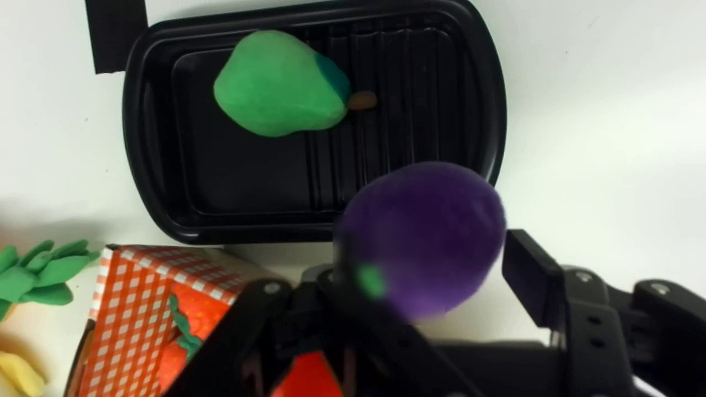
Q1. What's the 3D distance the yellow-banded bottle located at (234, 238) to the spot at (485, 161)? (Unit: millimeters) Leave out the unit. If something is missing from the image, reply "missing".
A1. missing

Q2. At which pixel can you see a black tray, and how far away, in millimeters? If something is missing from the image, reply "missing".
A2. (248, 182), 300mm

